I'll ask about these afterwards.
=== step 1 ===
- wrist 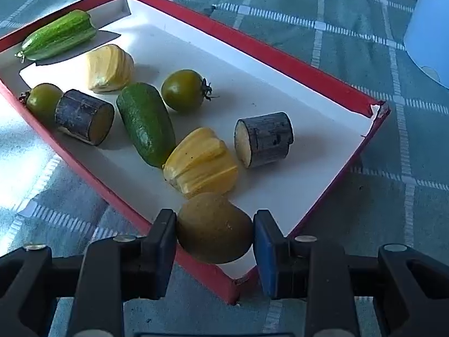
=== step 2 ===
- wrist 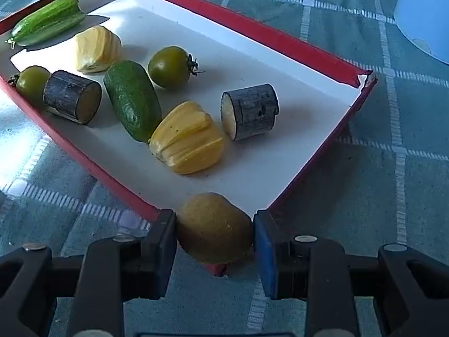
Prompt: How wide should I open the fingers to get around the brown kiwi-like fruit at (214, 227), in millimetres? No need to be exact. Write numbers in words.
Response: Twenty-eight millimetres

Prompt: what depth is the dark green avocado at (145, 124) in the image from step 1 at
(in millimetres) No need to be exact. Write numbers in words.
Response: Two hundred eighty-seven millimetres

